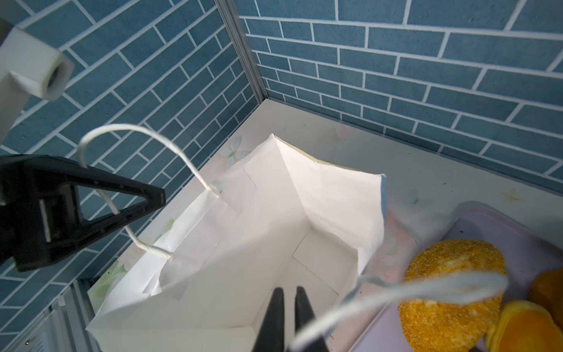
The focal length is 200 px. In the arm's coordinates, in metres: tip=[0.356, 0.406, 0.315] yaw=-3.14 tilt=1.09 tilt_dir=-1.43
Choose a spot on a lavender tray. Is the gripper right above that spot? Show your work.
Lavender tray: at (489, 221)
Where the gripper would land: (330, 321)
Offset right in the image ≈ 0.292 m
Offset up in the image ≈ 0.132 m
Image right, in the arm's axes = (cos(yaw), sin(yaw)) = (cos(-3.14), sin(-3.14)) = (-1.000, -0.002)
Image up, in the arm's axes = (-sin(yaw), cos(yaw)) = (0.002, -1.000)
Move = offset right × image right + offset up × image up = 0.292 × (-1.000, -0.002) + 0.132 × (0.002, -1.000) = (-0.292, -0.133) m
Goal = tip + move = (0.356, 0.406) + (-0.292, -0.133) = (0.064, 0.273) m
Length of the move = √((-0.292)² + (-0.133)²) = 0.321 m
Lined up (within 0.02 m)? 0.321 ≥ 0.02, so no
